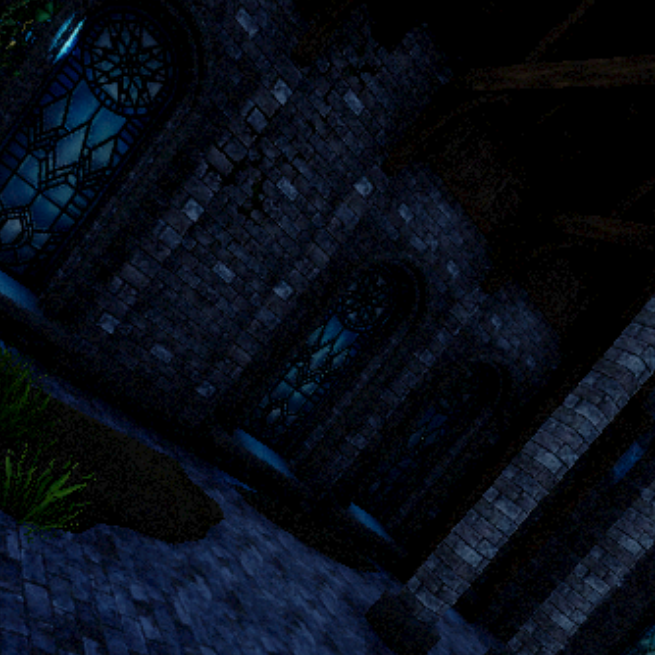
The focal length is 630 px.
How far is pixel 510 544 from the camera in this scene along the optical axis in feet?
46.1

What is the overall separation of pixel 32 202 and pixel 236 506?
195 inches

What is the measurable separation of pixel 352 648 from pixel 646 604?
9.84 meters

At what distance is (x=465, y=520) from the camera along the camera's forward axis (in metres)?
8.43

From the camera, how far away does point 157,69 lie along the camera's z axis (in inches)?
342

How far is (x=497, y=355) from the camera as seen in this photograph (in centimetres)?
1209

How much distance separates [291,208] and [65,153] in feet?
10.3

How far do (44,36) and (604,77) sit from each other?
6.20 metres

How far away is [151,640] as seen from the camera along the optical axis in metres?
4.11

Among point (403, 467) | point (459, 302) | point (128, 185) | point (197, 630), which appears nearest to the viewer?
point (197, 630)

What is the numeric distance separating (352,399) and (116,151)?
536cm

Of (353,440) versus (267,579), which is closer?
(267,579)

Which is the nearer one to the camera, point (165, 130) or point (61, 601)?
point (61, 601)

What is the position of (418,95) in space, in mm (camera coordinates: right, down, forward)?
(1291, -3302, 10097)

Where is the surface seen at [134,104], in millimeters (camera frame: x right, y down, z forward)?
(-2548, -2810, 8649)

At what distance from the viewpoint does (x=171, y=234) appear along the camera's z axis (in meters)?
8.83

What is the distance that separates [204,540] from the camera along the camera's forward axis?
22.0 ft

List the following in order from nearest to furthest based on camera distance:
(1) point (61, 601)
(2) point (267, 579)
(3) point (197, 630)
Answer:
(1) point (61, 601)
(3) point (197, 630)
(2) point (267, 579)

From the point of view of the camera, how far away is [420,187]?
34.6 feet

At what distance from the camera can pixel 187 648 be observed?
4.34m

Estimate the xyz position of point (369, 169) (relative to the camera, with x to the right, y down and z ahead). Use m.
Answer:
(0.58, -2.25, 9.98)

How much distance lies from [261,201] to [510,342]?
584cm

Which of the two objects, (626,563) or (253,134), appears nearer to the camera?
(253,134)
